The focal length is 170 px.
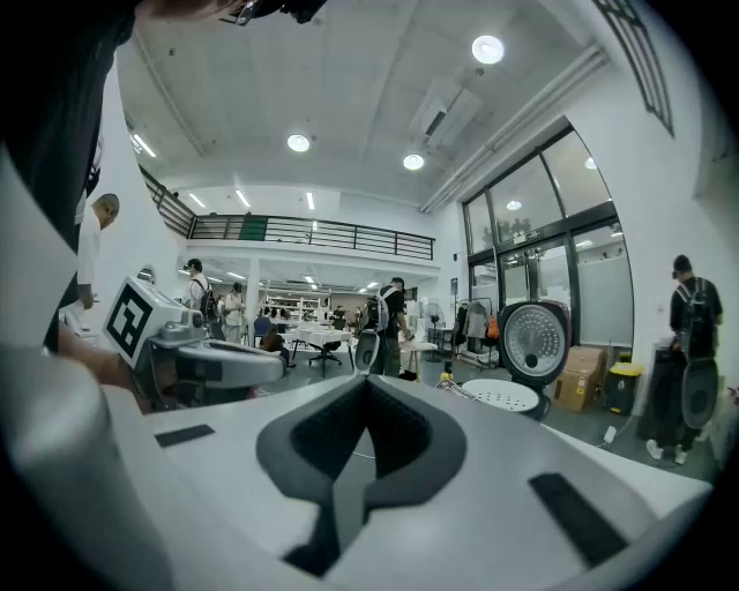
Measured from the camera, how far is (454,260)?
4.61 metres

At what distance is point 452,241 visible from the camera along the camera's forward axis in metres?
4.73

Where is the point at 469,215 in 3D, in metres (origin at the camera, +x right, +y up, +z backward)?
(2.891, 2.232, -4.479)

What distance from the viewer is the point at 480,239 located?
405.5cm

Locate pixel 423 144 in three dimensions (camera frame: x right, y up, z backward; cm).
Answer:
(136.6, 381.3, -364.5)

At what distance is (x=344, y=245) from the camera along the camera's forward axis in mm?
4832

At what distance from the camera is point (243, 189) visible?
4.45 metres

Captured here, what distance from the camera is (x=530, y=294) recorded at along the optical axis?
104.82 inches

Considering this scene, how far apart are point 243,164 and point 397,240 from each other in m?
5.25

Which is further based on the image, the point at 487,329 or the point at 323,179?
the point at 323,179

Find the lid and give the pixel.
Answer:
(535, 338)

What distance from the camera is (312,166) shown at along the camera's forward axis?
171.51 inches

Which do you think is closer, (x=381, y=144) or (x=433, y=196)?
(x=381, y=144)

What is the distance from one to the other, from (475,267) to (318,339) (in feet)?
13.87

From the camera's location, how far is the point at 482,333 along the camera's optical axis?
346.3 centimetres

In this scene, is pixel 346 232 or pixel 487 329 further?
pixel 346 232

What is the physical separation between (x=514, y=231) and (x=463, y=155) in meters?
2.44

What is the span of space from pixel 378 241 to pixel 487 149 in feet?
12.21
